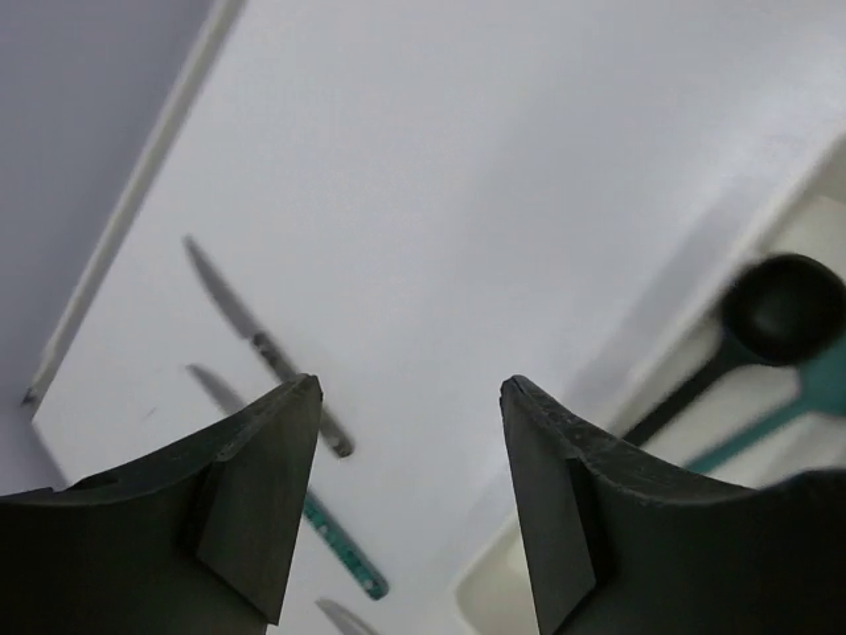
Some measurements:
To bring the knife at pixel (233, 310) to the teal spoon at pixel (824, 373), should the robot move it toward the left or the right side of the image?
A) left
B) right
B
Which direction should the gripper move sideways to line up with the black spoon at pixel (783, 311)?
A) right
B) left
A
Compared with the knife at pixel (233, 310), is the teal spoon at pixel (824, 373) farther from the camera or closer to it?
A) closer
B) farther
A
